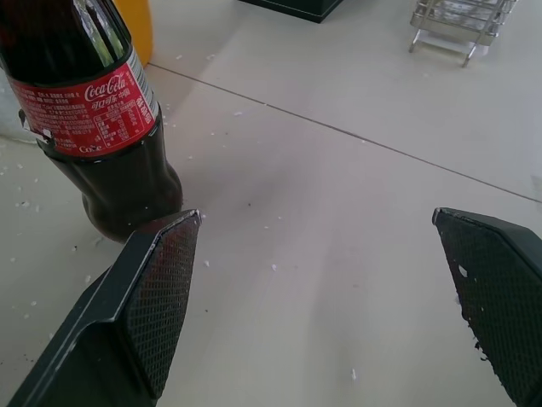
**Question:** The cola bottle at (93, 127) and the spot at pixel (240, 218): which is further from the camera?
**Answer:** The spot at pixel (240, 218).

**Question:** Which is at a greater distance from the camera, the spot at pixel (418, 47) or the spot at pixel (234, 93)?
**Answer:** The spot at pixel (418, 47).

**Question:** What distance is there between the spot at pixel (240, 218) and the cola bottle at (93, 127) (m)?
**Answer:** 0.111 m.

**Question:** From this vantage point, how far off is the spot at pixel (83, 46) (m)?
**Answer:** 0.117 m.

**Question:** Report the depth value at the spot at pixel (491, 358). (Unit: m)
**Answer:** 0.074 m.

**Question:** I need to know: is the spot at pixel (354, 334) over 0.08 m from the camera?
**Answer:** Yes.

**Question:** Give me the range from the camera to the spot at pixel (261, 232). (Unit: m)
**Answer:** 0.218 m.

